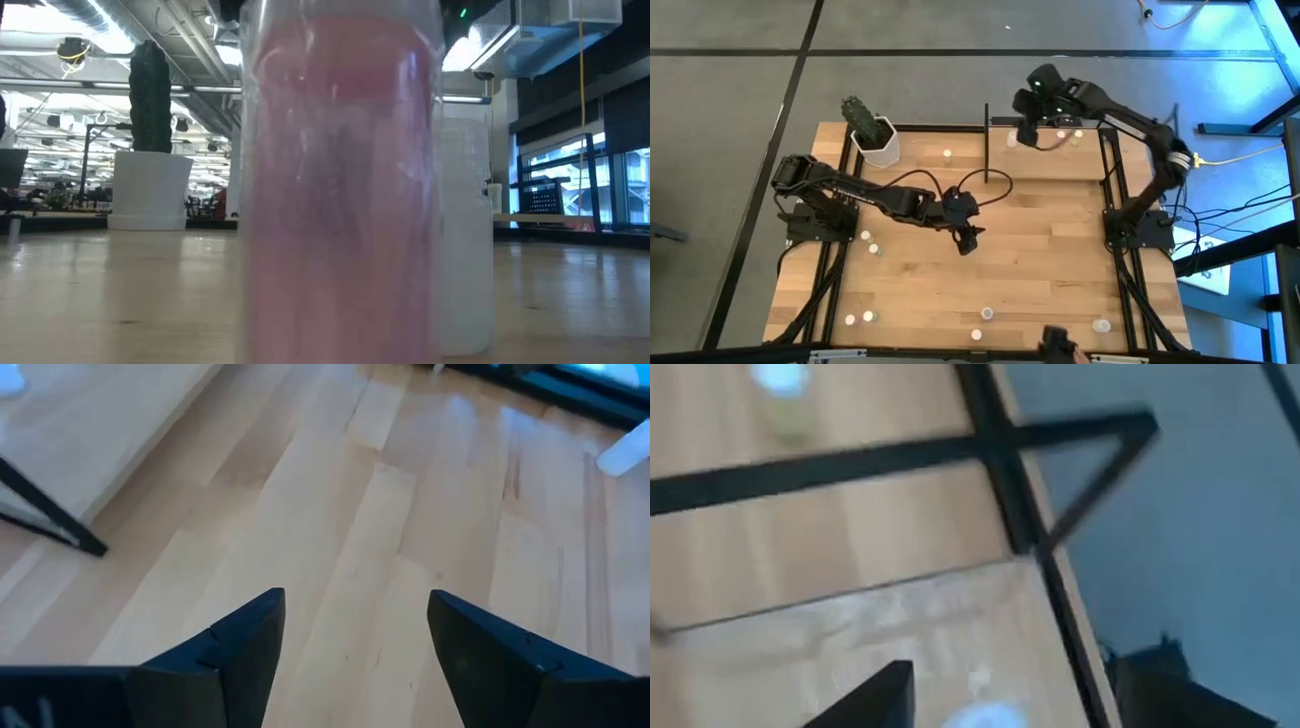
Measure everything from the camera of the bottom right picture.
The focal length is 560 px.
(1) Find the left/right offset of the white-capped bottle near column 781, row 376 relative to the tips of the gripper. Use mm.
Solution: left by 111 millimeters
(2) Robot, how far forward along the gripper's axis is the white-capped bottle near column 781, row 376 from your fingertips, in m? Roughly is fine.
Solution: about 0.23 meters
